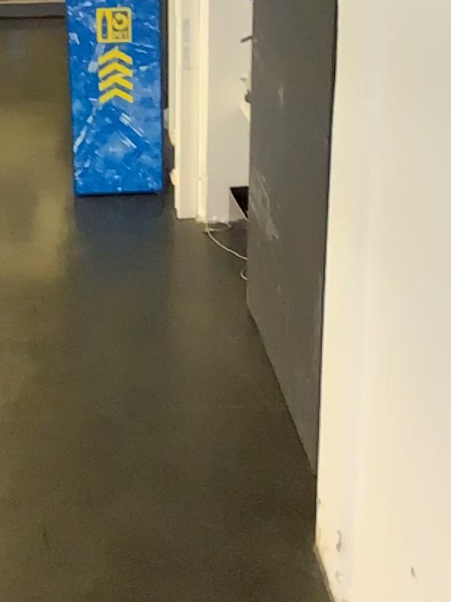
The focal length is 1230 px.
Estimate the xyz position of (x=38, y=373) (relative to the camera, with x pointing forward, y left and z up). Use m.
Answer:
(3.42, 0.52, -0.20)

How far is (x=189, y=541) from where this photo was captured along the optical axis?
2.71 meters

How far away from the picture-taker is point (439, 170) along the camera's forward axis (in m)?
1.76

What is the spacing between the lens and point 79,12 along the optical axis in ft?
14.9

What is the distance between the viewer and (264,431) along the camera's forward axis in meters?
3.16

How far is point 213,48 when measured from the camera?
14.5ft

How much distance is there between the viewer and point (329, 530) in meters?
2.57

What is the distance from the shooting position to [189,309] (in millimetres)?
3825

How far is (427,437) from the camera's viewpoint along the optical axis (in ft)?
6.23

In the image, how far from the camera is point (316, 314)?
2.72 meters
